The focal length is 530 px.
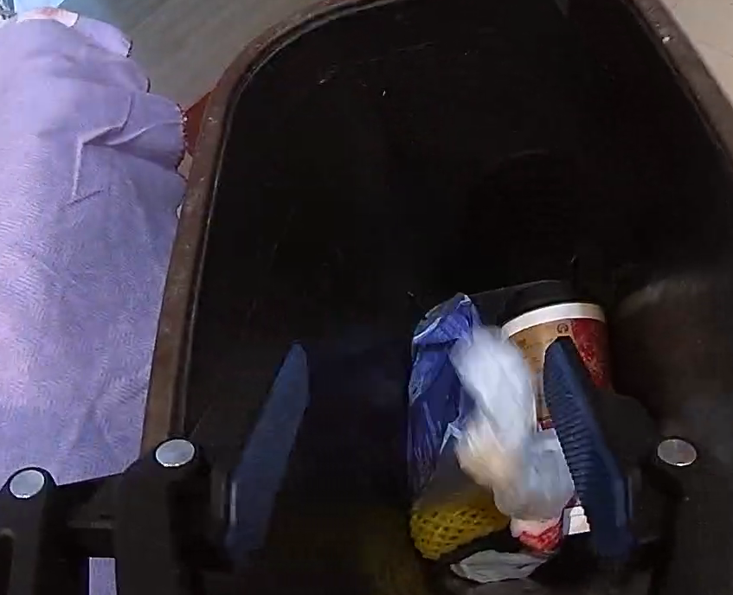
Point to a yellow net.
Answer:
(453, 517)

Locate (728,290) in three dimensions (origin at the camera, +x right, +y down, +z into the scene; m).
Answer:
(0.126, 0.001, 0.156)

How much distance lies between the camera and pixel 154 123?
0.247 metres

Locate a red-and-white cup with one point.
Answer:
(572, 327)

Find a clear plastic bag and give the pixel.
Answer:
[504, 422]

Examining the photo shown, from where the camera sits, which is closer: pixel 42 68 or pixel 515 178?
pixel 42 68

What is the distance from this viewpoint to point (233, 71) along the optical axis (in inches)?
9.39

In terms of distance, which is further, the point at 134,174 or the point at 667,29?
the point at 134,174

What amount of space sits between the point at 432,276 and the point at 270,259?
21.4 centimetres

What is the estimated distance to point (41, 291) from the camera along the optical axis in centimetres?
16.7

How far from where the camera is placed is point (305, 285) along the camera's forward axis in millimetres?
280

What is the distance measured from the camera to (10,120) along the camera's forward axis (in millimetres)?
218

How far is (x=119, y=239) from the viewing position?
0.200 meters

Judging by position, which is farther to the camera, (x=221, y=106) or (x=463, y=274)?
(x=463, y=274)

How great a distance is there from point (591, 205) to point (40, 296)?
0.307 meters

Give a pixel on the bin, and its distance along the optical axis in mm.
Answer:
(513, 145), 310 mm

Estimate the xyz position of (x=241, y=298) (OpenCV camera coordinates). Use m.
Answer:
(-0.051, 0.001, 0.212)

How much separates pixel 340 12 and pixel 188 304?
0.170 m

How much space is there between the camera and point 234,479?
7.9cm

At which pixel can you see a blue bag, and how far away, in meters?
[440, 353], 0.385 meters

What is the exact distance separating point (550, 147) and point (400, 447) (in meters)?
0.234

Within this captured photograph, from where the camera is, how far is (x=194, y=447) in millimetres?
83
